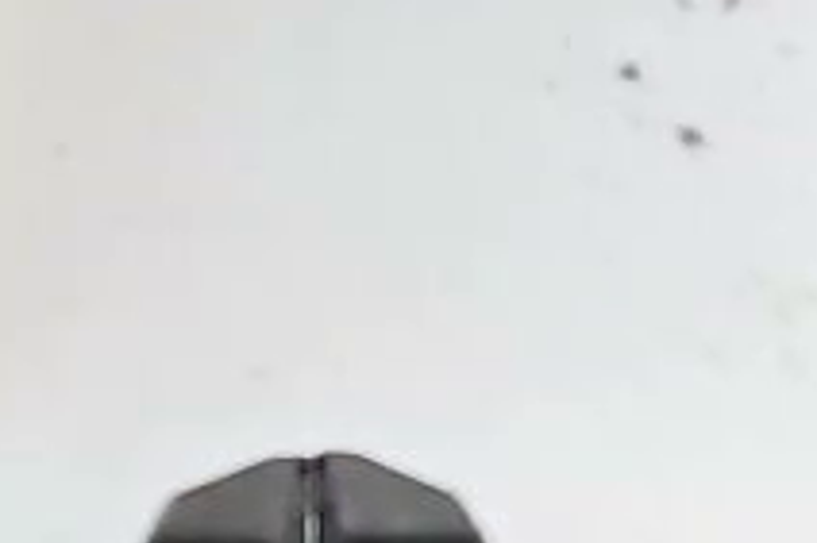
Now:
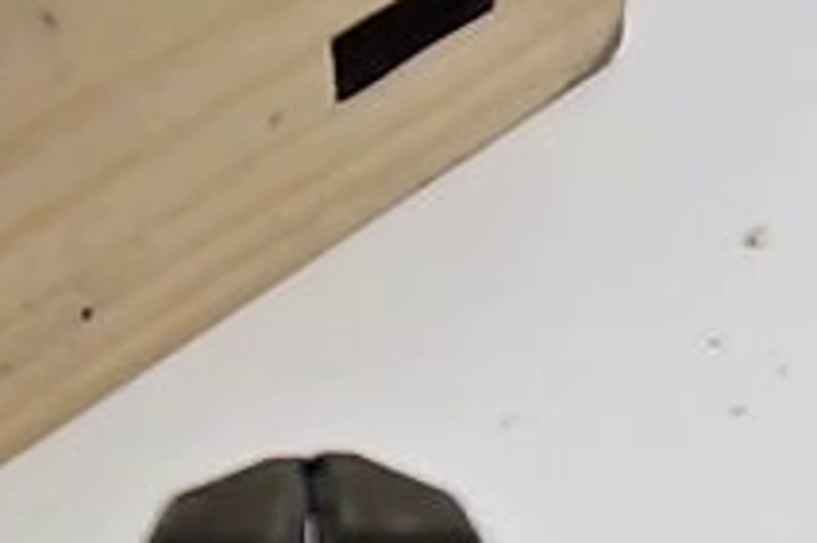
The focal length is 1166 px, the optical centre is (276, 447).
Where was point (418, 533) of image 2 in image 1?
on the gripper
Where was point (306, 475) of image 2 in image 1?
on the gripper
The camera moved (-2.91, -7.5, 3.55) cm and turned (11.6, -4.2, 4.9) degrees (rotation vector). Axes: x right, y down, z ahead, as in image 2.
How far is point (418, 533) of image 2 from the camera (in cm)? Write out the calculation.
In image 1: it moves with the camera, so can't triangulate
Depth by eye ≈ 7.9 cm
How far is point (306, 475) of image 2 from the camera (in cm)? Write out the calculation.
In image 1: it moves with the camera, so can't triangulate
Depth by eye ≈ 9.1 cm
